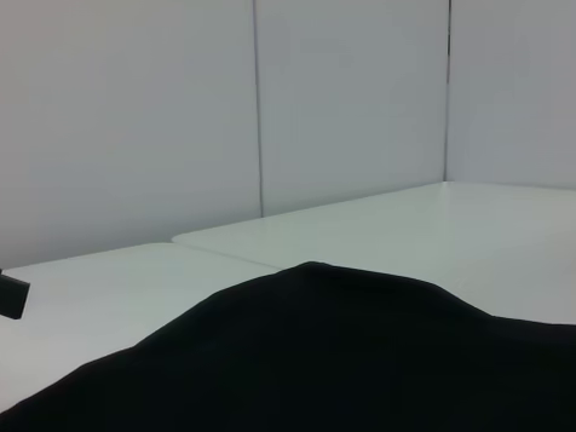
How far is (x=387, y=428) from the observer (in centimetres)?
37.5

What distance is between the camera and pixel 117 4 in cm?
86.2

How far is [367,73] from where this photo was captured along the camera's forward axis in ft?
3.684

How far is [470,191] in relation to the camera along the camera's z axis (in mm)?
1175

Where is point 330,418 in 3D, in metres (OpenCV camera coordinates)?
(0.023, 0.108, 0.390)

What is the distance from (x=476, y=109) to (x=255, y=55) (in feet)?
1.353

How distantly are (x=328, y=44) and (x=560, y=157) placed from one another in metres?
0.391

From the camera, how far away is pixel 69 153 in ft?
2.807

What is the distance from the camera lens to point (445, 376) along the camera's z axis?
1.443 ft

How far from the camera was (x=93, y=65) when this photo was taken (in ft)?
2.814

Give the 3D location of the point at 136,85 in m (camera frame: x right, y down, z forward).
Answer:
(-0.184, -0.159, 0.894)

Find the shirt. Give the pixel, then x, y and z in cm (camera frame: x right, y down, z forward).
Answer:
[334, 403], at (2.6, 10.5, 40.7)

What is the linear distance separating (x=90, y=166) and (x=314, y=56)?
0.368 meters

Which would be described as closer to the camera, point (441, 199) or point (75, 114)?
point (75, 114)

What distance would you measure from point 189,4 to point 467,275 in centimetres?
48.8

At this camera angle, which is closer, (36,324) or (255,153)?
(36,324)

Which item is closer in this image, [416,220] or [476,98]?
[416,220]

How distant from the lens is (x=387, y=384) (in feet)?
1.417
